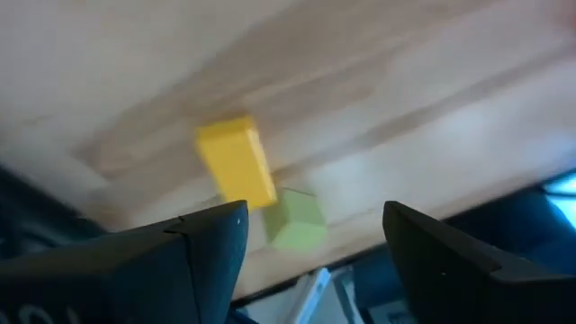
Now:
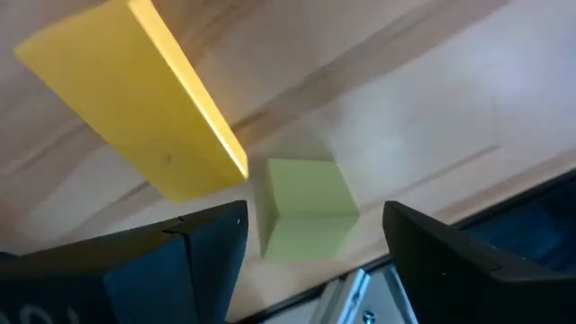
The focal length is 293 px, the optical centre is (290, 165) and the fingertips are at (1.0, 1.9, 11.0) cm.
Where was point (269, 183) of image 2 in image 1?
[283, 202]
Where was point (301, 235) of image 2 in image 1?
[300, 235]
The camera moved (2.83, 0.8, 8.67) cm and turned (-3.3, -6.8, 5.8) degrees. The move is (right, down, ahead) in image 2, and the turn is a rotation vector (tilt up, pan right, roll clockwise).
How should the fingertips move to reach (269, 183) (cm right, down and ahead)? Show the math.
Match in image 1: (283, 202)
Lens distortion: small
Corrected for the turn = (283, 202) rotated by (3.3, 6.8, -5.8) degrees = (321, 184)
Parallax in x = 321 - 269 = 52 px
Pixels from centre = 321 - 290 = 31 px
Depth = (focal length · move right - pixels from centre · move ahead) / parallax = (293 · 2.83 - 31 · 8.67) / 52 = (829.19 - 268.77) / 52 = 560.42 / 52 = 10.8 cm
Right of the camera = (x - centre x) · depth / focal length = (269 - 290) · 10.8 / 293 = -0.8 cm
Down from the camera = (y - centre y) · depth / focal length = (183 - 165) · 10.8 / 293 = 0.7 cm
From the fingertips = (right, down, depth) - fingertips = (-0.8, 0.7, 10.8) - (1.0, 1.9, 11.0) = (-1.8, -1.2, -0.2) cm
Between the fingers? maybe
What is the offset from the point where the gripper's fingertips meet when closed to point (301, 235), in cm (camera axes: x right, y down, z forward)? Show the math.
Match in image 1: (300, 235)
Lens distortion: small
Corrected for the turn = (300, 235) rotated by (3.3, 6.8, -5.8) degrees = (341, 215)
Parallax in x = 341 - 301 = 40 px
Pixels from centre = 341 - 290 = 51 px
Depth = (focal length · move right - pixels from centre · move ahead) / parallax = (293 · 2.83 - 51 · 8.67) / 40 = (829.19 - 442.17) / 40 = 387.02 / 40 = 9.7 cm
Right of the camera = (x - centre x) · depth / focal length = (301 - 290) · 9.7 / 293 = 0.4 cm
Down from the camera = (y - centre y) · depth / focal length = (235 - 165) · 9.7 / 293 = 2.3 cm
From the fingertips = (right, down, depth) - fingertips = (0.4, 2.3, 9.7) - (1.0, 1.9, 11.0) = (-0.6, 0.4, -1.3) cm
Between the fingers? yes
